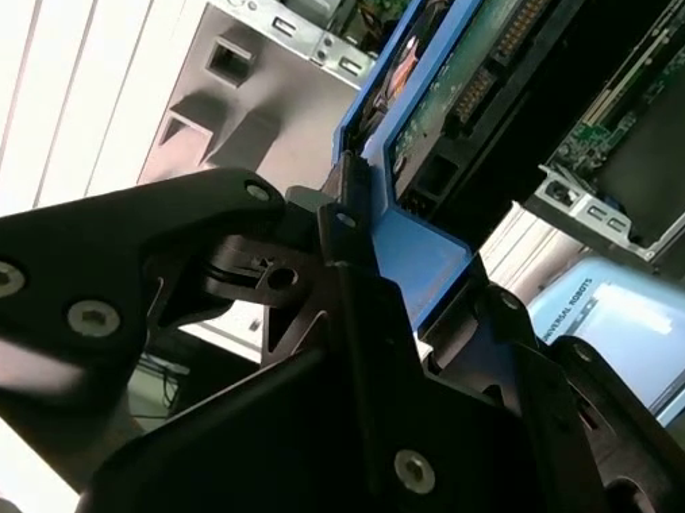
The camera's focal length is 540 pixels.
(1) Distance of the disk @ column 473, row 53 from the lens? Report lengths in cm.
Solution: around 12.8 cm
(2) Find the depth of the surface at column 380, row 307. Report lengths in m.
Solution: around 0.090 m
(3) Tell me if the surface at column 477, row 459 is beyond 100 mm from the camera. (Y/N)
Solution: N
